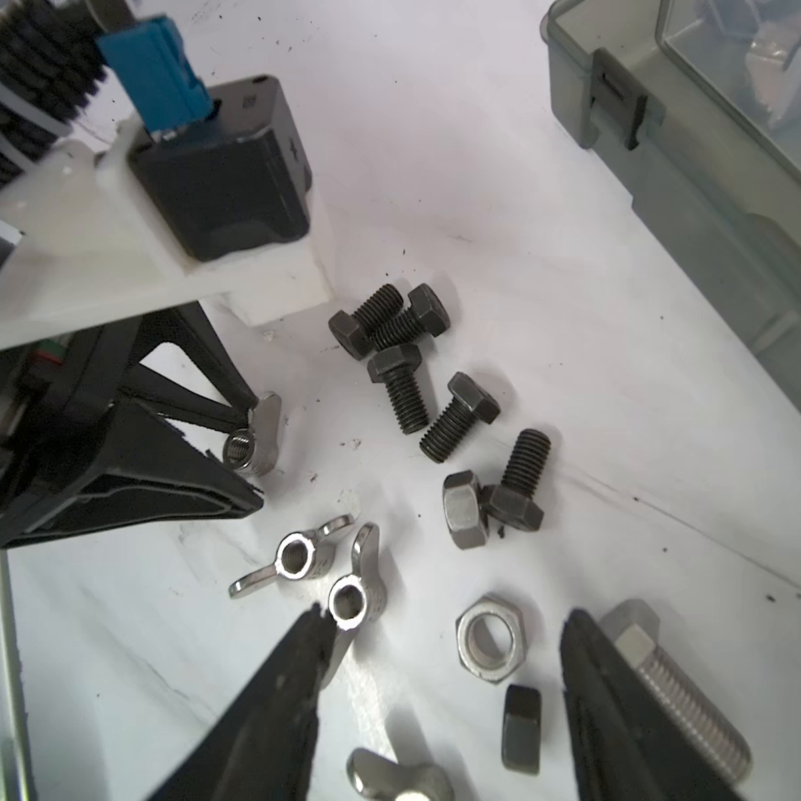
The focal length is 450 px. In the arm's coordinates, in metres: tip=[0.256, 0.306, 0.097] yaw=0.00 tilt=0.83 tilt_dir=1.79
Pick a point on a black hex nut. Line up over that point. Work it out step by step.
Black hex nut: pixel (521, 728)
Where the gripper would land: (482, 595)
Offset right in the image ≈ 0.013 m
Offset up in the image ≈ -0.035 m
Image right, in the arm's axes = (cos(yaw), sin(yaw)) = (cos(0.00), sin(0.00)) = (1.000, 0.000)
Image up, in the arm's axes = (-sin(yaw), cos(yaw)) = (0.000, 1.000)
Move = offset right * image right + offset up * image up = 0.013 * (1.000, 0.000) + (-0.035) * (0.000, 1.000) = (0.013, -0.035) m
Goal = tip + move = (0.256, 0.306) + (0.013, -0.035) = (0.269, 0.271) m
Distance to move = sqrt(0.013^2 + (-0.035)^2) = 0.037 m
Lined up to begin with (within 0.02 m)? 0.037 >= 0.02, so no
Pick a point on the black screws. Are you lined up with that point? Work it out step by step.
Black screws: pixel (404, 388)
Where the gripper would land: (482, 595)
Offset right in the image ≈ -0.030 m
Offset up in the image ≈ 0.076 m
Image right, in the arm's axes = (cos(yaw), sin(yaw)) = (cos(0.00), sin(0.00)) = (1.000, 0.000)
Image up, in the arm's axes = (-sin(yaw), cos(yaw)) = (0.000, 1.000)
Move = offset right * image right + offset up * image up = -0.030 * (1.000, 0.000) + 0.076 * (0.000, 1.000) = (-0.030, 0.076) m
Goal = tip + move = (0.256, 0.306) + (-0.030, 0.076) = (0.226, 0.382) m
Distance to move = sqrt((-0.030)^2 + 0.076^2) = 0.082 m
Lined up (within 0.02 m)? 0.082 >= 0.02, so no
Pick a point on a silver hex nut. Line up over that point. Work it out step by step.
Silver hex nut: pixel (488, 641)
Where the gripper would land: (482, 595)
Offset right in the image ≈ 0.001 m
Offset up in the image ≈ -0.015 m
Image right, in the arm's axes = (cos(yaw), sin(yaw)) = (cos(0.00), sin(0.00)) = (1.000, 0.000)
Image up, in the arm's axes = (-sin(yaw), cos(yaw)) = (0.000, 1.000)
Move = offset right * image right + offset up * image up = 0.001 * (1.000, 0.000) + (-0.015) * (0.000, 1.000) = (0.001, -0.015) m
Goal = tip + move = (0.256, 0.306) + (0.001, -0.015) = (0.257, 0.291) m
Distance to move = sqrt(0.001^2 + (-0.015)^2) = 0.015 m
Lined up to begin with (within 0.02 m)? 0.015 < 0.02, so yes
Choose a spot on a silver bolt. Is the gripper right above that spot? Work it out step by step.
Silver bolt: pixel (675, 686)
Where the gripper would land: (482, 595)
Offset right in the image ≈ 0.060 m
Offset up in the image ≈ -0.022 m
Image right, in the arm's axes = (cos(yaw), sin(yaw)) = (cos(0.00), sin(0.00)) = (1.000, 0.000)
Image up, in the arm's axes = (-sin(yaw), cos(yaw)) = (0.000, 1.000)
Move = offset right * image right + offset up * image up = 0.060 * (1.000, 0.000) + (-0.022) * (0.000, 1.000) = (0.060, -0.022) m
Goal = tip + move = (0.256, 0.306) + (0.060, -0.022) = (0.316, 0.284) m
Distance to move = sqrt(0.060^2 + (-0.022)^2) = 0.064 m
Lined up (within 0.02 m)? 0.064 >= 0.02, so no
